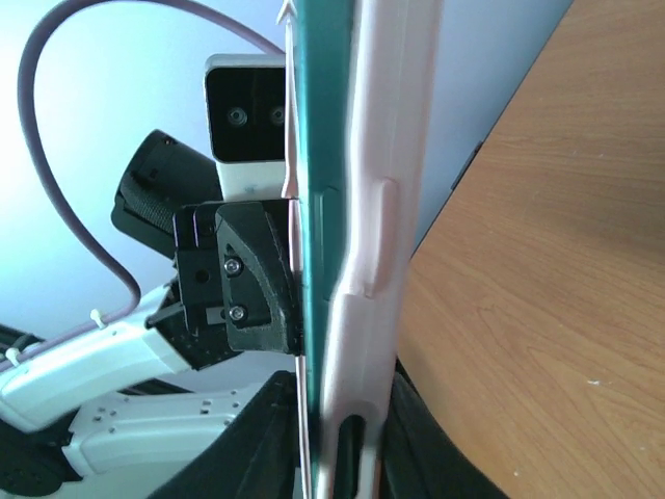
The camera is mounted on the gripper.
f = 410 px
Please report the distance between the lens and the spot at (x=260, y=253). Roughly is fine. 0.14 meters
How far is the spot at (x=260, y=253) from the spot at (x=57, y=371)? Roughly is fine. 0.28 meters
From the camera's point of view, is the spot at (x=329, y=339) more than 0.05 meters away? yes
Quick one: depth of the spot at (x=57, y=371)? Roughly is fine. 0.33 meters
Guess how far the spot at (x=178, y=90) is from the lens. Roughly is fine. 0.57 meters
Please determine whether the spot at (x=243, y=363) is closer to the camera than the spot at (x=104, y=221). no
